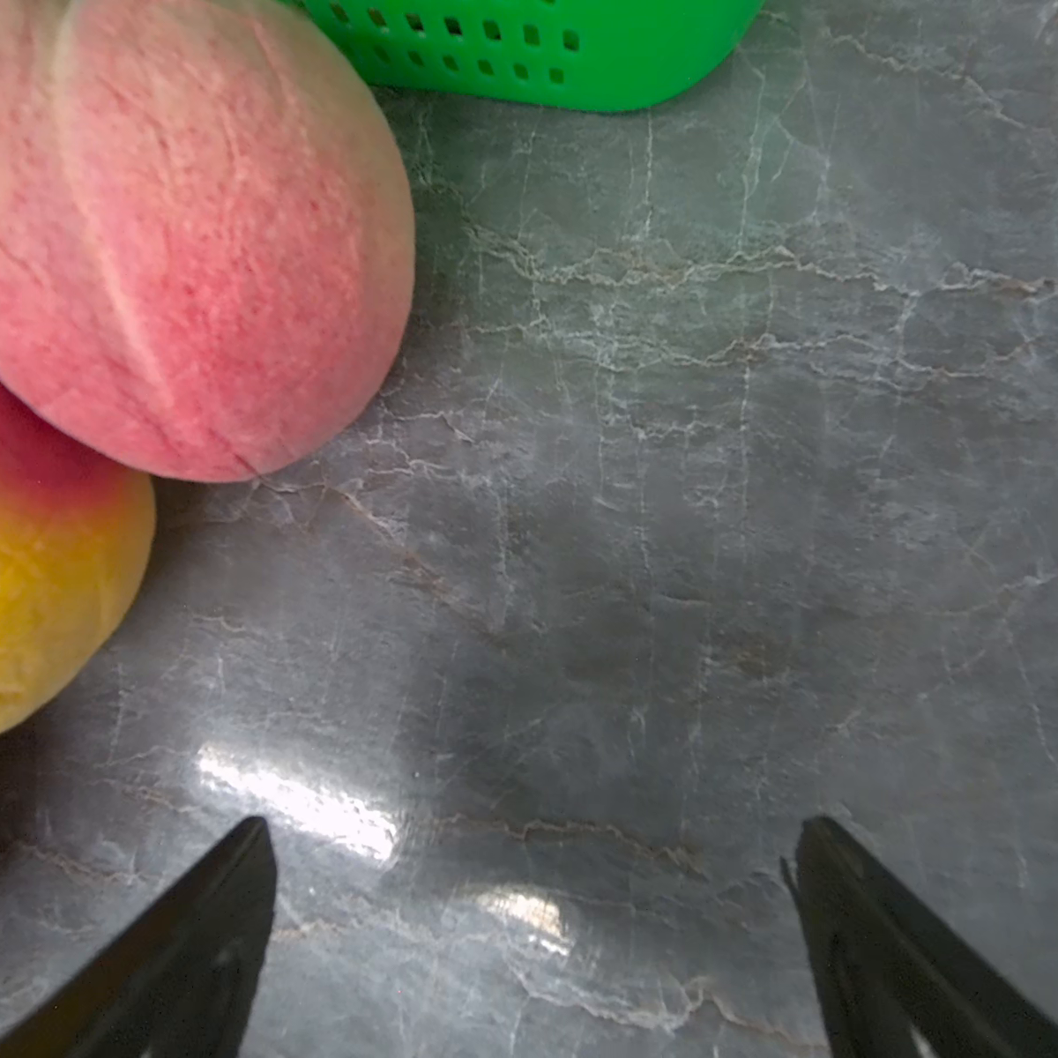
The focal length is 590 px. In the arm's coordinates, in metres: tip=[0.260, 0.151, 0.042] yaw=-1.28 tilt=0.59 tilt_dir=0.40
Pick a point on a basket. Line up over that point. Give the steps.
Basket: pixel (559, 53)
Spot straight below the gripper: (540, 787)
Offset right in the image ≈ 0.005 m
Offset up in the image ≈ 0.135 m
Image right, in the arm's axes = (cos(yaw), sin(yaw)) = (cos(-1.28), sin(-1.28)) = (0.287, -0.958)
Image up, in the arm's axes = (-sin(yaw), cos(yaw)) = (0.958, 0.287)
Move = offset right * image right + offset up * image up = 0.005 * (0.287, -0.958) + 0.135 * (0.958, 0.287) = (0.131, 0.034) m
Goal = tip + move = (0.260, 0.151) + (0.131, 0.034) = (0.391, 0.185) m
Distance to move = sqrt(0.131^2 + 0.034^2) = 0.135 m
Lined up to begin with (within 0.02 m)? 0.135 >= 0.02, so no
